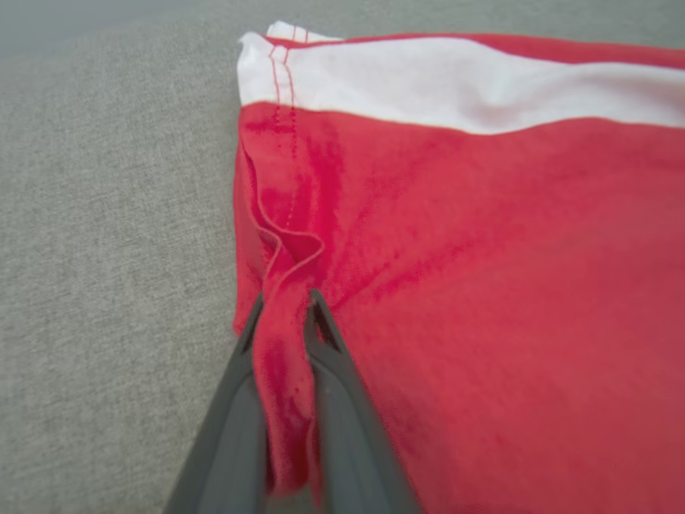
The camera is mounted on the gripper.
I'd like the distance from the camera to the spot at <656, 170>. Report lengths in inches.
5.0 inches
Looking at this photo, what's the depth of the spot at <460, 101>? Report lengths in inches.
5.2 inches
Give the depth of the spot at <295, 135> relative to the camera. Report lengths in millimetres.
121 millimetres
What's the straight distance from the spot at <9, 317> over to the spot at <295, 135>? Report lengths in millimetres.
109 millimetres
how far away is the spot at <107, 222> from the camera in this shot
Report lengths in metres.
0.111 metres
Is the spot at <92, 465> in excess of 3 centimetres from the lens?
yes
